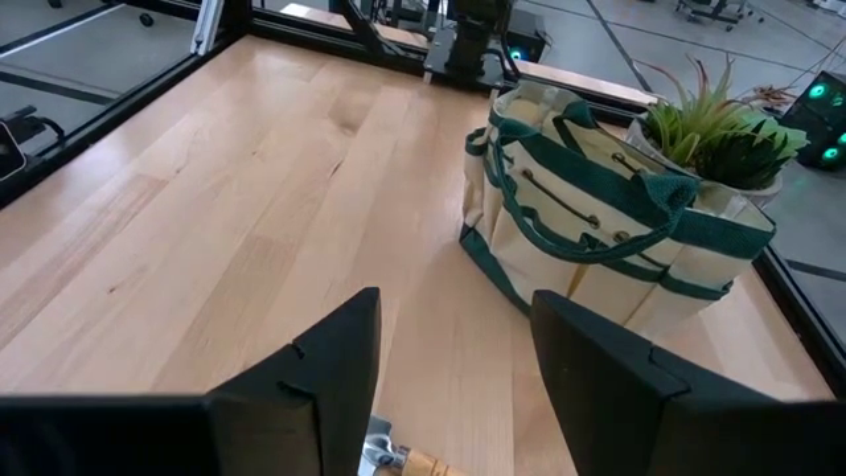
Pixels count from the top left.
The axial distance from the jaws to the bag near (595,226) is 0.164m.
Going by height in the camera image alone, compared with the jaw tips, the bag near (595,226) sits higher.
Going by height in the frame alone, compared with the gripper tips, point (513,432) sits lower.
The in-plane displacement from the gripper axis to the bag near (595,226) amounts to 0.100m to the right and 0.034m down.
